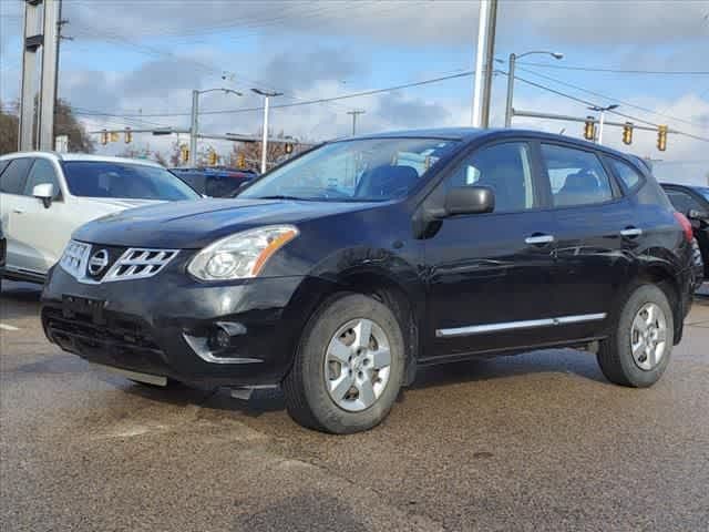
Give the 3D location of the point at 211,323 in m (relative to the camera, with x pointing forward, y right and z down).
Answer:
(4.00, -0.68, 0.27)

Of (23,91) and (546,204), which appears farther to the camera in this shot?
(23,91)

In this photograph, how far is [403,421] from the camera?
4.83 meters

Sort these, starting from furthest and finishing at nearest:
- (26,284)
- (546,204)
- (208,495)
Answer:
(26,284) > (546,204) > (208,495)

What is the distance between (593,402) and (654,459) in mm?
1223

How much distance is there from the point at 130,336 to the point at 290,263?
864 mm

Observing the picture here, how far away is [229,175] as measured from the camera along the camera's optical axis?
16016 millimetres

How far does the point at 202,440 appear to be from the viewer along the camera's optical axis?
4355mm

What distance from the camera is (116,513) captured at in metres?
3.37

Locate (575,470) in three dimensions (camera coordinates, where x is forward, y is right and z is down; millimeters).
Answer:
(4070, 1063, 983)

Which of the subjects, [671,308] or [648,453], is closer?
[648,453]

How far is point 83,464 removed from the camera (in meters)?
3.95

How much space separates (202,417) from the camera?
4.81 metres

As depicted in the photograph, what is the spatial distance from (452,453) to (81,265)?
86.2 inches

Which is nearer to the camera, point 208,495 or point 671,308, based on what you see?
point 208,495

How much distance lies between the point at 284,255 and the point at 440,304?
3.48 ft

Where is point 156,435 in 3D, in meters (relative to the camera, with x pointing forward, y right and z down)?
(4.45, -1.04, 0.89)

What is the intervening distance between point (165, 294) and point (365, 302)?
1037 millimetres

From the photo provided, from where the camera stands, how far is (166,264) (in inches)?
162

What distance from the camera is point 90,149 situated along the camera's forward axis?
7419 cm

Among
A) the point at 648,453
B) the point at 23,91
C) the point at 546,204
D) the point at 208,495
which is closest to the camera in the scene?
the point at 208,495

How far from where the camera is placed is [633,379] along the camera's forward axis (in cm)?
593

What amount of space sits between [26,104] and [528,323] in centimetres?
1839
